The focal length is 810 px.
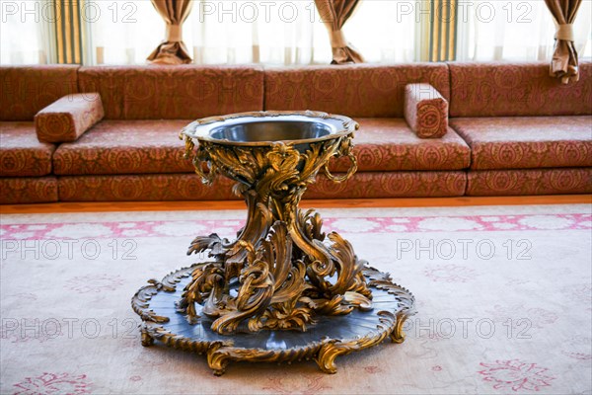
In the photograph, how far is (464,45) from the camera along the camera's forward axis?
6617 mm

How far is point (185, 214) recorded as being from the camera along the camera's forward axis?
16.3 ft

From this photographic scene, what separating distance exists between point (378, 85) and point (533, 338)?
2983 millimetres

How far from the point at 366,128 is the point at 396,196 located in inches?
22.4

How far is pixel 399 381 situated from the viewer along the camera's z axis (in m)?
2.88

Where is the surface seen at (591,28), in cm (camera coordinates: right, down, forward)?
(237, -136, 652)

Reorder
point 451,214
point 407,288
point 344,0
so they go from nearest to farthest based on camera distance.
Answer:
point 407,288
point 451,214
point 344,0

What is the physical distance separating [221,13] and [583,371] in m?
4.40

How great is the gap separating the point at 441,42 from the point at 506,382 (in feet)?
13.8

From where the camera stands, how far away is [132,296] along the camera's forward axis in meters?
3.63

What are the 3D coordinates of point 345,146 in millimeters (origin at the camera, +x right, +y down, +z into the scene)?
(201, -205, 3281)

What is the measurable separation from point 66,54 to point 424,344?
4.42m

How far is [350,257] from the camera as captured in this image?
324 cm

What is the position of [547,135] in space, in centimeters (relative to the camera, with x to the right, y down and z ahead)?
(164, -40, 531)

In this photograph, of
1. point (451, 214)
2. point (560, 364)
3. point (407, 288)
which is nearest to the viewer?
point (560, 364)

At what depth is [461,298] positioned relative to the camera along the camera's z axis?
12.0ft

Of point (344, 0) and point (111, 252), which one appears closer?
point (111, 252)

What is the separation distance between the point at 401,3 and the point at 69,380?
4534 mm

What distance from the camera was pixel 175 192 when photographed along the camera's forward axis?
17.0 ft

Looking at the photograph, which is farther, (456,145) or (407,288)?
(456,145)

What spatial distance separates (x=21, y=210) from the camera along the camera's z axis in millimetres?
5074

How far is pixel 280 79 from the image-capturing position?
19.0 ft
